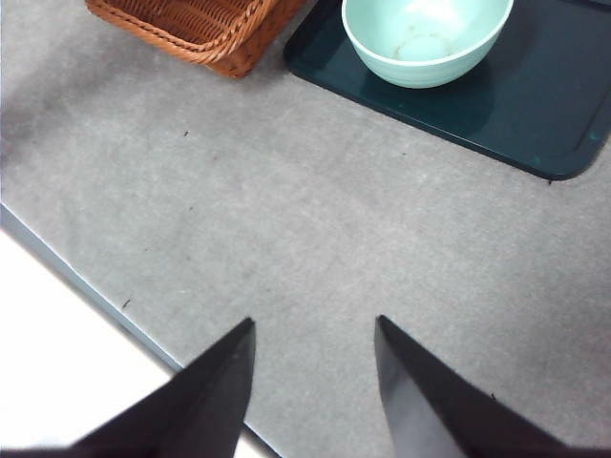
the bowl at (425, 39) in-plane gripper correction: right: 9 centimetres and up: 9 centimetres
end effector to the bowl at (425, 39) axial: 29 centimetres
